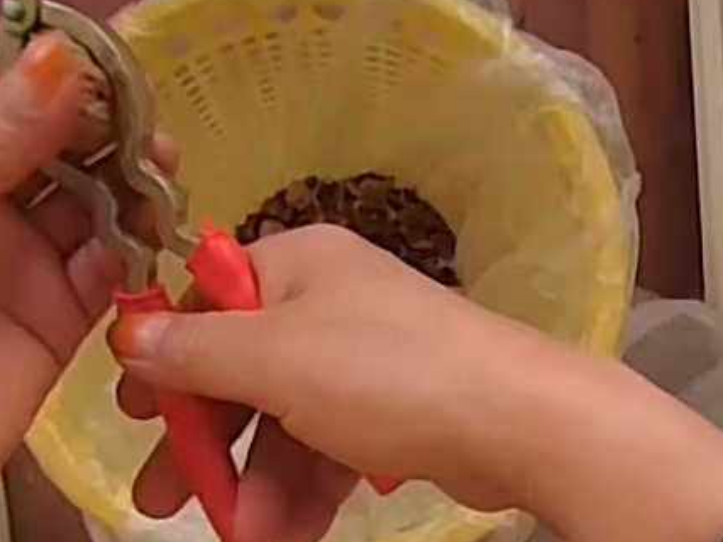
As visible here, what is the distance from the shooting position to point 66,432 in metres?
0.473

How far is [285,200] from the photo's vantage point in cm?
72.4

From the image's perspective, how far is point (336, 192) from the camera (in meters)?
0.711

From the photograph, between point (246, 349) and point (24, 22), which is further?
point (24, 22)

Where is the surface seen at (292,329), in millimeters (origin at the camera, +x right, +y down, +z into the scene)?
(-16, 14, 258)

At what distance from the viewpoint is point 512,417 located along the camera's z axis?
0.787 feet

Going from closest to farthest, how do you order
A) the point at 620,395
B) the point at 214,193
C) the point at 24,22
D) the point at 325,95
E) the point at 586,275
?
the point at 620,395 → the point at 24,22 → the point at 586,275 → the point at 325,95 → the point at 214,193

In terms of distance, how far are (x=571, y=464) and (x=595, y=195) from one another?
264 millimetres

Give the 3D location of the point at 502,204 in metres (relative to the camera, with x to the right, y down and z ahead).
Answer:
(0.077, -0.037, 0.578)

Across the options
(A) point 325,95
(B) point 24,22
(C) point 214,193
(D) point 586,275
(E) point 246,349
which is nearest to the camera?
(E) point 246,349

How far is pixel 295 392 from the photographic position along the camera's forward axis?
0.253 meters

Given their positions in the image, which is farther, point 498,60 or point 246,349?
point 498,60

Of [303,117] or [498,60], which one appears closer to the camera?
[498,60]

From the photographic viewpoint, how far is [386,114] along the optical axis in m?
0.613

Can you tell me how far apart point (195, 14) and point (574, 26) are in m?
0.363

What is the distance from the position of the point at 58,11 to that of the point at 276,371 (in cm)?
11.6

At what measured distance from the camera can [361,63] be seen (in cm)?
56.0

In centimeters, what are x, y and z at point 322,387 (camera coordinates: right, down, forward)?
(-0.9, 2.7, 25.1)

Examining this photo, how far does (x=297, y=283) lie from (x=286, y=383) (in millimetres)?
30

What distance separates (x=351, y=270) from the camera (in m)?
0.267

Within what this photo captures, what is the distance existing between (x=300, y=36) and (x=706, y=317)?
0.257 meters

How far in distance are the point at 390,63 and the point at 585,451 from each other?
362 millimetres

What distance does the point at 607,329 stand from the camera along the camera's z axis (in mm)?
469
